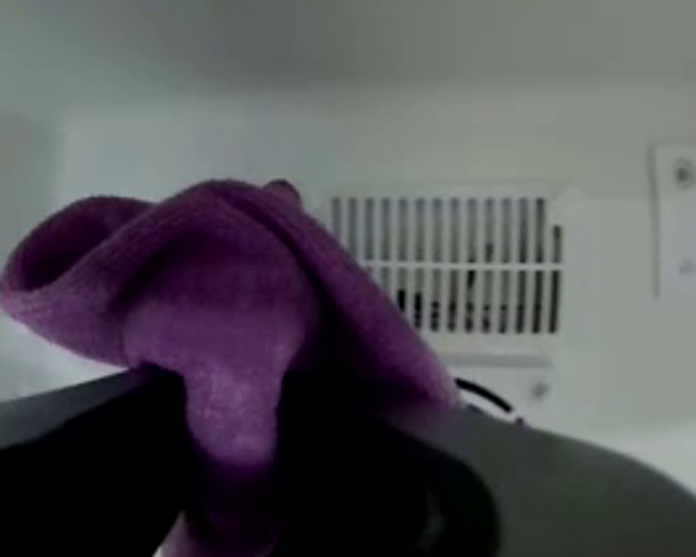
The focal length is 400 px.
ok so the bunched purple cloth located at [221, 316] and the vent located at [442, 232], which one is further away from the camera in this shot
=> vent
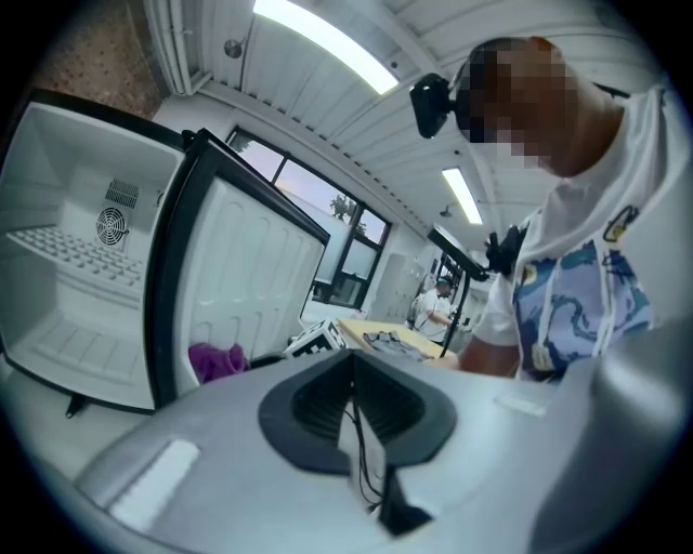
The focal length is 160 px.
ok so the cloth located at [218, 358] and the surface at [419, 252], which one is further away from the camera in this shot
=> surface at [419, 252]
